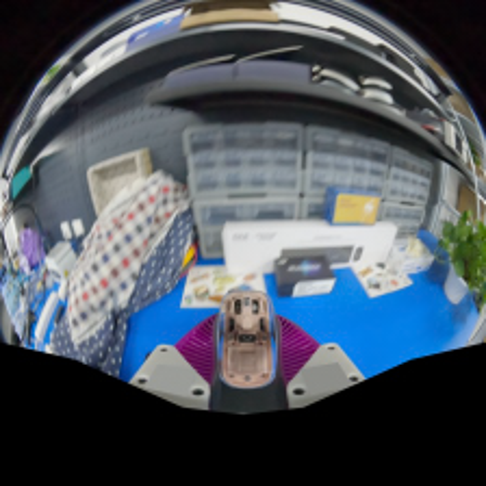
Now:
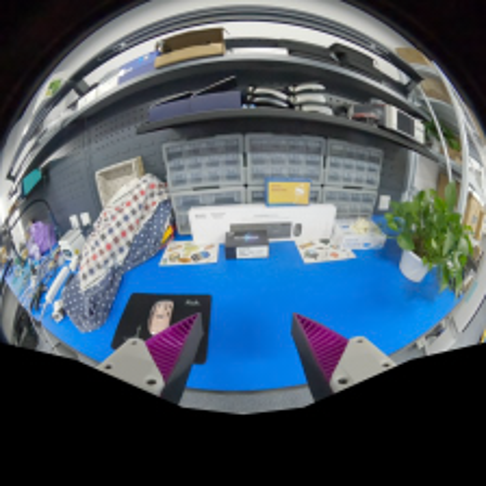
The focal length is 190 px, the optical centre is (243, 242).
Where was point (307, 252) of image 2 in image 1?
[369, 281]
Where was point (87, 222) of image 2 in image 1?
[80, 232]
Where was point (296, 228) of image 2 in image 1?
[356, 252]
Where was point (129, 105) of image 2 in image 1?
[135, 83]
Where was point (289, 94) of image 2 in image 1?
[359, 85]
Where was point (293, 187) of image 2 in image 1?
[364, 203]
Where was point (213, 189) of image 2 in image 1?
[257, 199]
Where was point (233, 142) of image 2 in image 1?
[290, 134]
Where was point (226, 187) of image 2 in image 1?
[275, 197]
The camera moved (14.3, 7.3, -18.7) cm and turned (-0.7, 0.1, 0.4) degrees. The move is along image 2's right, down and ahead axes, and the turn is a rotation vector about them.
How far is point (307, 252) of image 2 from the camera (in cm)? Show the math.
Match in image 1: (369, 281)
Lens distortion: too large to triangulate
Estimated depth ~ 64.5 cm
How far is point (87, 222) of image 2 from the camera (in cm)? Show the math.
Match in image 1: (80, 232)
Lens distortion: too large to triangulate
Estimated depth ~ 89.9 cm
